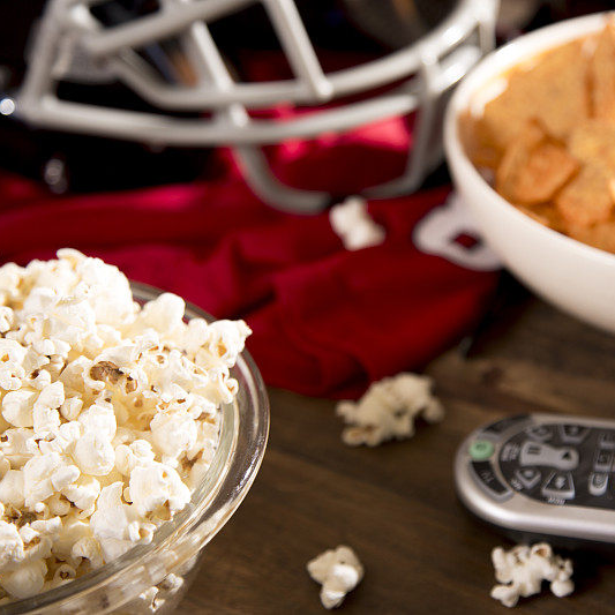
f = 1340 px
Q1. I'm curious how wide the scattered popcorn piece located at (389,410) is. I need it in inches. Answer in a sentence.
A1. The real-world width of the scattered popcorn piece located at (389,410) is close to 0.9 inches.

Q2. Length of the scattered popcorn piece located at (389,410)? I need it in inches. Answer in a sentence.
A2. In real life, the scattered popcorn piece located at (389,410) is about 1.5 inches long.

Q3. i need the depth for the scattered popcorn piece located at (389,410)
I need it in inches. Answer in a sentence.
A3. The scattered popcorn piece located at (389,410) sits 20.3 inches from the camera.

